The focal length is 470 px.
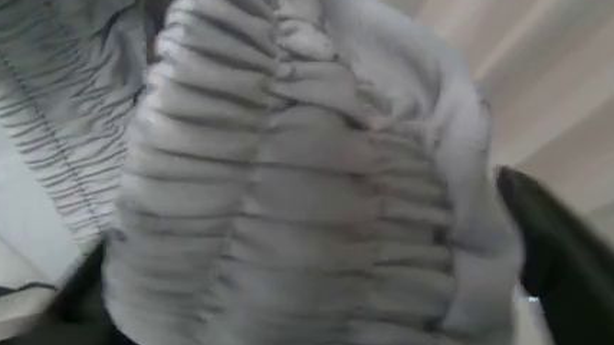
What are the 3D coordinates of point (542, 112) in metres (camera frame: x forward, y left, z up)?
(1.182, -0.596, 0.150)

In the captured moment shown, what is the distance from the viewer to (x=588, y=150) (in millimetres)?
1115

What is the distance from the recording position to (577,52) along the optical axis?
41.27 inches

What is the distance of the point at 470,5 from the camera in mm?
1242

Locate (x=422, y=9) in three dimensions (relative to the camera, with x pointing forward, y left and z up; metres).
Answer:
(1.394, -0.339, 0.480)

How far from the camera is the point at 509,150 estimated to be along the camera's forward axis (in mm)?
1315

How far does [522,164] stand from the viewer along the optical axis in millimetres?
1284

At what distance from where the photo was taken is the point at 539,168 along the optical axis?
1.242 m

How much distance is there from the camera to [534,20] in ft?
3.626

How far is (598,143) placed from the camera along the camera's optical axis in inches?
42.84

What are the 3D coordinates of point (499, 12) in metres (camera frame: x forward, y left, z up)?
(1.178, -0.481, 0.400)

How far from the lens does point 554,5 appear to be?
105.2 cm

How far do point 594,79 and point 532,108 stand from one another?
179mm

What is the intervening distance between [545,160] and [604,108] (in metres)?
0.216
